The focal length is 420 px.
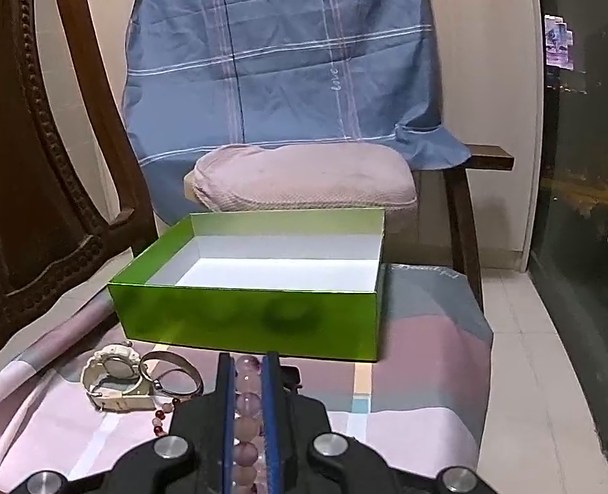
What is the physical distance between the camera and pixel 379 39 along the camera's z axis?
108.4cm

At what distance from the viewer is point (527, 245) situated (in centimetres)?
129.5

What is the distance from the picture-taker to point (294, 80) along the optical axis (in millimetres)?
1160

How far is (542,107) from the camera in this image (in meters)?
1.096

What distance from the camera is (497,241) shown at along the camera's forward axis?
1.314 m

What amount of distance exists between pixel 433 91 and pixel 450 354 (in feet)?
3.153

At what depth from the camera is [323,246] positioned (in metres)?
0.553

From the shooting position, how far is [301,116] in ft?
3.896

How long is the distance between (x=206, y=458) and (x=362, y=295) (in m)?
0.274

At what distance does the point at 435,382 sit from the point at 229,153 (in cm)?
64.2

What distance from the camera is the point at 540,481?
2.039 feet

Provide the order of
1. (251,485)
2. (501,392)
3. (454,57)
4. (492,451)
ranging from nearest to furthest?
(251,485) → (492,451) → (501,392) → (454,57)

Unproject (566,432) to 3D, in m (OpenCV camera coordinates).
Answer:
(0.591, 0.392, 0.714)

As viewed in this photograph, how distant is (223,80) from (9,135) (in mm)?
910

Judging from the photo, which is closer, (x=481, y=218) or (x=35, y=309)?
(x=35, y=309)

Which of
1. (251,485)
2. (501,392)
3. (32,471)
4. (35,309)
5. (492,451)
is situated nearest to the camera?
(251,485)

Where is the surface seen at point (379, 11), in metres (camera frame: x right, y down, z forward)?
(0.237, -0.674, 1.054)

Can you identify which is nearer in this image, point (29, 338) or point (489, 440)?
point (29, 338)

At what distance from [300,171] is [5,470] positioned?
609 millimetres

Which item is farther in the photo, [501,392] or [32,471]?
[501,392]

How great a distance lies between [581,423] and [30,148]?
1120mm

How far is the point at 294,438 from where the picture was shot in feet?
0.276

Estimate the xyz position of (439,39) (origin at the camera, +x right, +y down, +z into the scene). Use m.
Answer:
(0.414, -0.605, 1.075)
